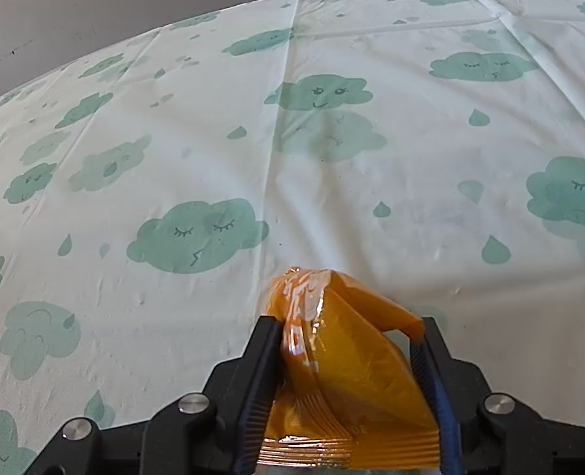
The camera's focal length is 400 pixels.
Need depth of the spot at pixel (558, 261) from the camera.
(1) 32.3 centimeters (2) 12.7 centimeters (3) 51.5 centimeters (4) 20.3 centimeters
2
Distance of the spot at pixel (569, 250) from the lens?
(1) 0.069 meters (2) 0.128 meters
2
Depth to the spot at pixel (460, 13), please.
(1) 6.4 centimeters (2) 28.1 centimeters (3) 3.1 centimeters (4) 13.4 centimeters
2
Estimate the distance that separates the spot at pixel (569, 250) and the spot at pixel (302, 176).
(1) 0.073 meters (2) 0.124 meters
2
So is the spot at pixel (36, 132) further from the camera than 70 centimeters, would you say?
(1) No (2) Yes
1
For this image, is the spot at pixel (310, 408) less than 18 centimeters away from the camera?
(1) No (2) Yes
2
